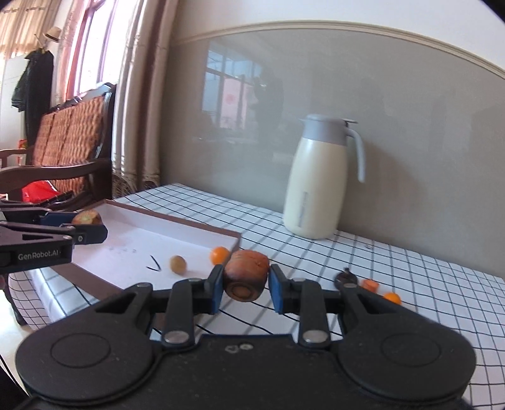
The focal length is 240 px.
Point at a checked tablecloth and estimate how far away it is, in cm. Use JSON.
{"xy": [410, 283], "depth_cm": 37.3}
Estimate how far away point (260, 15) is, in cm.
54.9
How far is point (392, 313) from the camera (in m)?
0.066
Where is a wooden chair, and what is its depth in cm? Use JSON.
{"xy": [72, 138], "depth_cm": 95.2}
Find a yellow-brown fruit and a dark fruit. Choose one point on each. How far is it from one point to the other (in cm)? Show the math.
Yellow-brown fruit: pixel (178, 264), depth ≈ 34.6 cm
Dark fruit: pixel (345, 277), depth ≈ 34.9 cm
Difference across the image ≈ 26.6 cm
Depth difference = 34.9 - 34.6 = 0.3 cm
Distance = √(difference across the image² + depth difference²) = √(26.6² + 0.3²) = 26.6 cm
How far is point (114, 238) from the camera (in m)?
0.417
